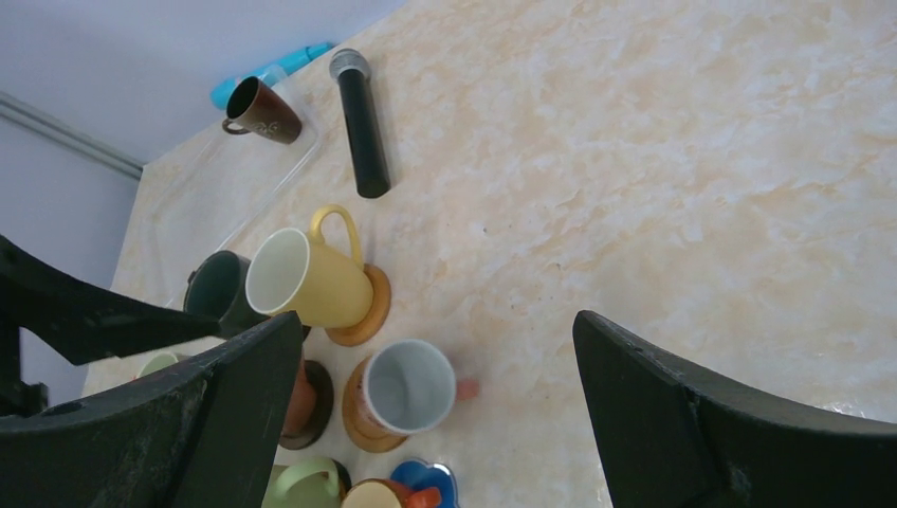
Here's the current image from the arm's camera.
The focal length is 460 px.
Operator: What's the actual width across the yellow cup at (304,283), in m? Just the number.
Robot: 0.111
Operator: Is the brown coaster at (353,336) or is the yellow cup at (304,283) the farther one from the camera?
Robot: brown coaster
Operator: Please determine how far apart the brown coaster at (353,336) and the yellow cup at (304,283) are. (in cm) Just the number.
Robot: 10.6
